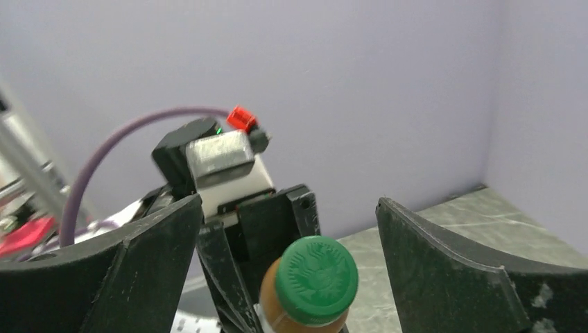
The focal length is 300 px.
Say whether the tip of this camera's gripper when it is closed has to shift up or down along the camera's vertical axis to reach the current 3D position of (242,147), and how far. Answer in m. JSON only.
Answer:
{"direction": "up", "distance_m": 0.031}

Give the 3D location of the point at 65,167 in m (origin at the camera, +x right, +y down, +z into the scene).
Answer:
(-0.486, 0.005, 0.618)

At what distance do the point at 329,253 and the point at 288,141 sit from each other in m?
0.555

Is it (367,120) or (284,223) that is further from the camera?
(367,120)

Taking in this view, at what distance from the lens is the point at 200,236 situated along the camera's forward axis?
0.210m

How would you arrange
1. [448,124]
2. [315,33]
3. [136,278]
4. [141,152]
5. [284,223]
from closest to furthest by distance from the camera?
[136,278] → [284,223] → [315,33] → [141,152] → [448,124]

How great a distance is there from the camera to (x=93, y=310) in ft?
0.241

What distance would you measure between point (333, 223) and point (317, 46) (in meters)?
0.458

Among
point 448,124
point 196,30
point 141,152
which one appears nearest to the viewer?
point 196,30

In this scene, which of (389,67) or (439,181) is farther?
(439,181)

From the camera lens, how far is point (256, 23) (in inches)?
22.40

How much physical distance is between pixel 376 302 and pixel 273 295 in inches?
22.75

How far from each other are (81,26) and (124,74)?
97 mm

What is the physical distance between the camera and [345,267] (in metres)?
0.142

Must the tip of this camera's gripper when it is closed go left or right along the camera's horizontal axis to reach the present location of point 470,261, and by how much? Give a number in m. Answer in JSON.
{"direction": "right", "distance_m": 0.046}

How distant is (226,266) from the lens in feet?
0.705

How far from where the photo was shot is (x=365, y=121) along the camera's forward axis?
0.709 meters

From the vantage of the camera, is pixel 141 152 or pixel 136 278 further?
pixel 141 152

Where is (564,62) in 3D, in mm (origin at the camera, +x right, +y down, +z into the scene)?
(505, -196, 568)

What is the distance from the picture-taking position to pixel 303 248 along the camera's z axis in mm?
146

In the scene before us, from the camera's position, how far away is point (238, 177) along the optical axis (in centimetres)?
22.1

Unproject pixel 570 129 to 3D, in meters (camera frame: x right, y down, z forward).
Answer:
(0.539, -0.071, 0.592)

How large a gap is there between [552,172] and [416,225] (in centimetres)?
75.7

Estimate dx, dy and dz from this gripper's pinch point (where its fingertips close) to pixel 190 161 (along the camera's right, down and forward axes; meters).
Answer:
(-0.066, -0.021, 0.049)

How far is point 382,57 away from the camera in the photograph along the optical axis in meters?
0.648

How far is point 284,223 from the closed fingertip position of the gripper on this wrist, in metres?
0.102

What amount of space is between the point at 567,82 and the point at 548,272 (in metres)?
0.728
